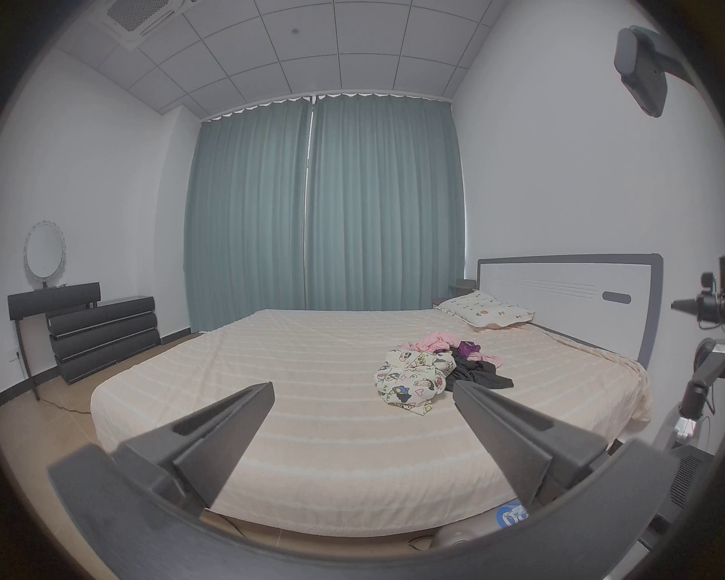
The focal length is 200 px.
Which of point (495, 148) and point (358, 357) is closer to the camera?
point (358, 357)

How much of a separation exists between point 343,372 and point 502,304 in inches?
45.87

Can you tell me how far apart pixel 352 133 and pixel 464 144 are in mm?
1239

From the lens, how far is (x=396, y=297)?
2.026m

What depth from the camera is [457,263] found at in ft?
6.576

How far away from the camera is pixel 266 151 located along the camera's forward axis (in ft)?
5.955

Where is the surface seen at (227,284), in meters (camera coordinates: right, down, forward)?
(-1.552, -0.059, 1.998)

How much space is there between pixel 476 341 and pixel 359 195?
1.703 meters

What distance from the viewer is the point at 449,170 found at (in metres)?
1.855

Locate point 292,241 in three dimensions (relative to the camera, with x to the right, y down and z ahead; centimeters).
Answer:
(-71.1, -50.0, 194.2)

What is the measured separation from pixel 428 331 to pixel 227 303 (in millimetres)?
2173

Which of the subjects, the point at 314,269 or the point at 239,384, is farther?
the point at 314,269

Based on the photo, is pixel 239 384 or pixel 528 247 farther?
pixel 528 247

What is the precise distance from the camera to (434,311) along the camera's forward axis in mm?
1581

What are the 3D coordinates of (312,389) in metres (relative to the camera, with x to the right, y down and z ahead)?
(-0.150, 0.302, 0.547)

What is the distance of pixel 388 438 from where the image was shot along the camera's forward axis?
0.362m

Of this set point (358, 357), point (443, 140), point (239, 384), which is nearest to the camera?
point (239, 384)

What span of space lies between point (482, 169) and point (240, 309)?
114.71 inches

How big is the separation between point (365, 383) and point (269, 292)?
69.36 inches

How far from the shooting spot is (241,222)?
75.35 inches

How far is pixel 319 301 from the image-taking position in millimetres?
2019

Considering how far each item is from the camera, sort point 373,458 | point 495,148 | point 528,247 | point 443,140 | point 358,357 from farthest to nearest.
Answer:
point 443,140 > point 495,148 > point 528,247 > point 358,357 > point 373,458

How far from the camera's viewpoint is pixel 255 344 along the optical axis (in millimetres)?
850
